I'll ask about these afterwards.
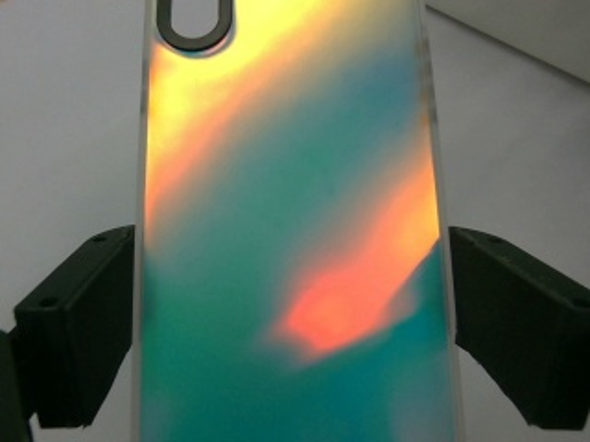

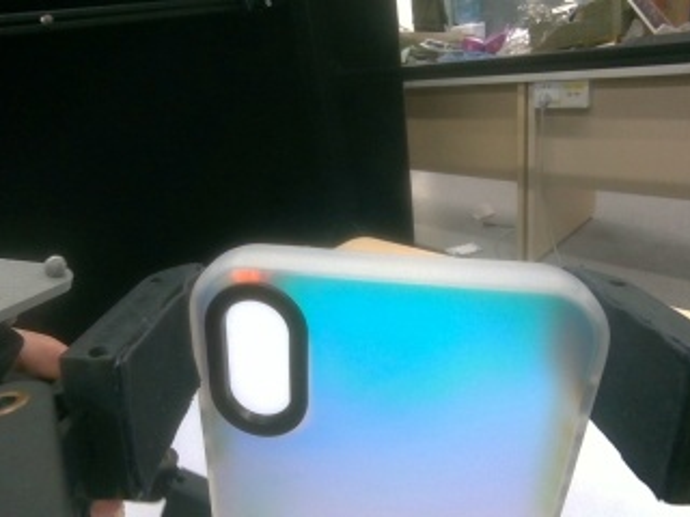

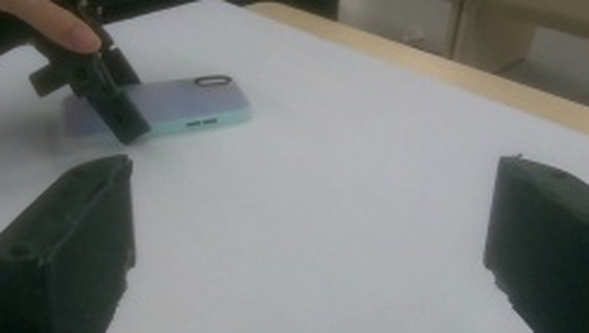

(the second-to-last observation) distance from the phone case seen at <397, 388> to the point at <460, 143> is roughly 180.0 cm
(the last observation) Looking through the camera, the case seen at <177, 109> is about 41.4 cm away.
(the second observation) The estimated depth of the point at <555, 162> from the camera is 157.2 cm.
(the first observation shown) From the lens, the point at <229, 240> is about 8.0 cm away.
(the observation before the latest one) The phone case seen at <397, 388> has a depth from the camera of 8.4 cm.
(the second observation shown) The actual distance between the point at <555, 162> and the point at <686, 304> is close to 59.0 cm.
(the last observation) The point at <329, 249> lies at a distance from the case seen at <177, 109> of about 18.6 cm.
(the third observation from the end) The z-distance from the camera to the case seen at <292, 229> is 8.2 cm.
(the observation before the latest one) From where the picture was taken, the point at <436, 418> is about 8.6 cm away.
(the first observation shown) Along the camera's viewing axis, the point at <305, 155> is 8.5 cm out.
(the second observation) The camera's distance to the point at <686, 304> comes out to 143.8 cm.
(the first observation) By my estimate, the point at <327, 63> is 9.0 cm from the camera.
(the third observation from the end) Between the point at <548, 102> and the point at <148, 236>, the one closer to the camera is the point at <148, 236>.
